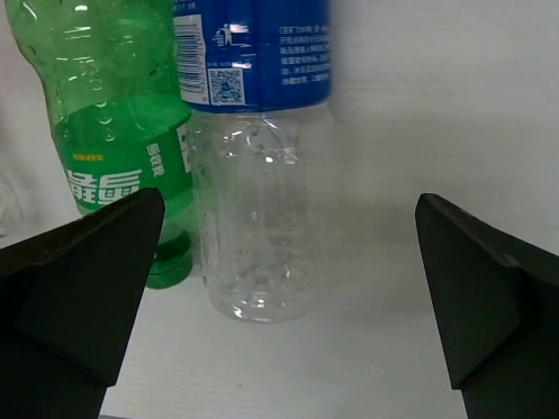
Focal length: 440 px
Where does the green bottle at pixel (90, 23) sit laterally compared with the fingertips? (in centimetres)
7.5 centimetres left
how far forward must the claw go to be level with the green bottle at pixel (90, 23)
(in centimetres)
5.9 centimetres
